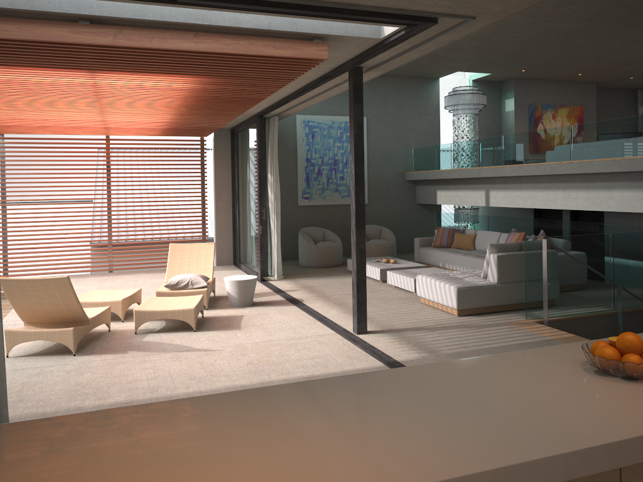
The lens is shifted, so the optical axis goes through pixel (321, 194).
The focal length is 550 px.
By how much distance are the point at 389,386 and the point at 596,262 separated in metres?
5.95

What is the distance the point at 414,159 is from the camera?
1344 centimetres

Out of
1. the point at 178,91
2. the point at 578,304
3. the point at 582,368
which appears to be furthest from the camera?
the point at 578,304

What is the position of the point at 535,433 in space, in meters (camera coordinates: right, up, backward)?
(0.62, -0.69, -1.61)

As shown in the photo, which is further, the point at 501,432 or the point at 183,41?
the point at 183,41

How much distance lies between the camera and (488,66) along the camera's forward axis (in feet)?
41.0

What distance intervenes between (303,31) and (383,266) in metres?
5.66

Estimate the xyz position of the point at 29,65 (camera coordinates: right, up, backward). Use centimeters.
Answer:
(-262, 116, -499)

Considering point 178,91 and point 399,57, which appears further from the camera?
point 178,91

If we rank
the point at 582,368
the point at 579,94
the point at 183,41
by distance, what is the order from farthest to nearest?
the point at 579,94
the point at 183,41
the point at 582,368

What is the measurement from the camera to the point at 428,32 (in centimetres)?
481

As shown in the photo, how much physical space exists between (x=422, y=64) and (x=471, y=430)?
11.3 m

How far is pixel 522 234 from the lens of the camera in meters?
8.92

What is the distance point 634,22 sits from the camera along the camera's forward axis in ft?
30.4

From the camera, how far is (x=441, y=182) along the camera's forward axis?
1251 centimetres

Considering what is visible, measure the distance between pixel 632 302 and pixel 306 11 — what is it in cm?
590

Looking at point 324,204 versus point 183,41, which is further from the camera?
point 324,204

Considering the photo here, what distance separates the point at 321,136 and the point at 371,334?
722 cm

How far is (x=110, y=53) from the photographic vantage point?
15.1 feet

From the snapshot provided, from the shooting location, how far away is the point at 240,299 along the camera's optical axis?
770cm

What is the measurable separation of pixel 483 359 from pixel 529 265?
4719mm

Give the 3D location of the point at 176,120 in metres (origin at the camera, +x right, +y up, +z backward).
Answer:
(-2.35, 1.21, -9.00)

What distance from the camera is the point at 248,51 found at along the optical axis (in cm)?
465
